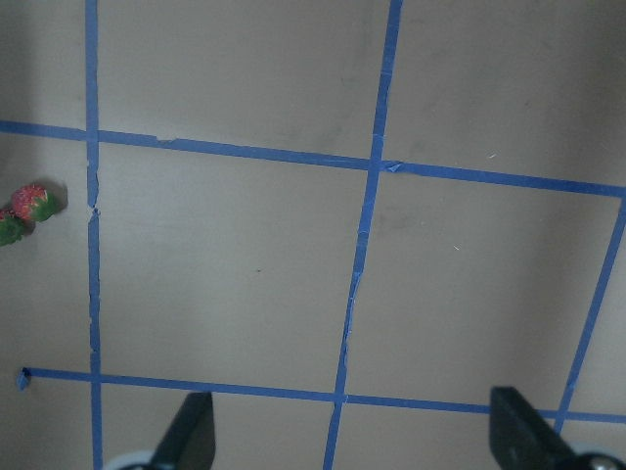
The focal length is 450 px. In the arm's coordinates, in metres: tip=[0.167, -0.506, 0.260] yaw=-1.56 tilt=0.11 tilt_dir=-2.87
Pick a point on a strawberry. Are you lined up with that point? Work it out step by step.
Strawberry: pixel (33, 203)
Where the gripper would land: (321, 240)
Gap right in the picture ≈ -0.238 m
Gap up in the picture ≈ 0.046 m
Picture right, in the arm's axes = (cos(yaw), sin(yaw)) = (cos(-1.56), sin(-1.56)) = (0.011, -1.000)
Picture up, in the arm's axes = (-sin(yaw), cos(yaw)) = (1.000, 0.011)
Move = gap right × picture right + gap up × picture up = -0.238 × (0.011, -1.000) + 0.046 × (1.000, 0.011) = (0.043, 0.239) m
Target = tip + move = (0.167, -0.506) + (0.043, 0.239) = (0.210, -0.267) m
Distance to move = √(0.043² + 0.239²) = 0.243 m
Lined up (within 0.02 m)? 0.243 ≥ 0.02, so no
